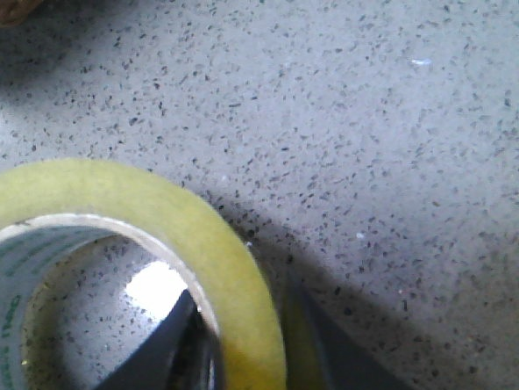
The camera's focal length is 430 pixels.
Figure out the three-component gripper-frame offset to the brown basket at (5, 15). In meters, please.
left 0.098, then up 0.079, then forward 0.095
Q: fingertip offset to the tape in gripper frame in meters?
left 0.049, then up 0.033, then back 0.007
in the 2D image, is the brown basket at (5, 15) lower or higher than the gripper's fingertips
higher
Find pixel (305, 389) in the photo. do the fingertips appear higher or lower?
higher
